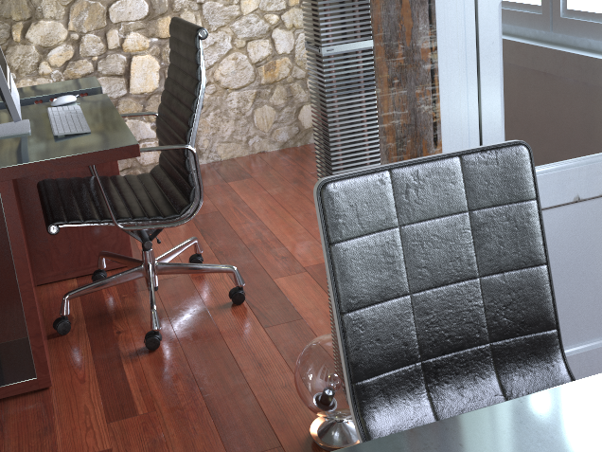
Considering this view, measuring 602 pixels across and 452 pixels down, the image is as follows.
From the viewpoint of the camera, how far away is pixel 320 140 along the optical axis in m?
1.82

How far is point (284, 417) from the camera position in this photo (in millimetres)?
2423

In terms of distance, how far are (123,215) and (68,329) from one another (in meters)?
0.52

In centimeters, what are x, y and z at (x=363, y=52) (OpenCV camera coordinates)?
(13, -36, 172)

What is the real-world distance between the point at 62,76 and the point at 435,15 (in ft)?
10.1

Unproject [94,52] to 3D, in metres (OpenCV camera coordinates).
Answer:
(-1.11, -0.93, 4.41)

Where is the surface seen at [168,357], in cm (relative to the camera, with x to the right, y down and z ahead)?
(-43, 43, 279)

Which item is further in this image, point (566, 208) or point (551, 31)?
point (566, 208)

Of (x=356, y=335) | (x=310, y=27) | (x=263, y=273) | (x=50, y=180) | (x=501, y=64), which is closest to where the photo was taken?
(x=356, y=335)

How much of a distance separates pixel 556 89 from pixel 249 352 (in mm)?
1342

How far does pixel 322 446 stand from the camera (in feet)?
7.44

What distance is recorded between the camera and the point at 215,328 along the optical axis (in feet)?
9.67

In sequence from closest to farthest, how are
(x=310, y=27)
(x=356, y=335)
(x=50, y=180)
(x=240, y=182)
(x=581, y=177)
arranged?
(x=356, y=335), (x=310, y=27), (x=581, y=177), (x=50, y=180), (x=240, y=182)

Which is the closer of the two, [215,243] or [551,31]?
[551,31]

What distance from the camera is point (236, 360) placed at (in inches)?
108

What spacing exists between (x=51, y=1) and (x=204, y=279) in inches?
74.2

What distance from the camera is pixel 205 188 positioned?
4389 millimetres

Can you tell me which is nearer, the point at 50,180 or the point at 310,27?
the point at 310,27

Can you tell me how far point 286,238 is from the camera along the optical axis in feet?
12.0

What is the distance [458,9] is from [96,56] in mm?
3044

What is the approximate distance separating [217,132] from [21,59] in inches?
45.2

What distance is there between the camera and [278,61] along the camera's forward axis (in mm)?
4749

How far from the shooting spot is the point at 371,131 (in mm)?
1775
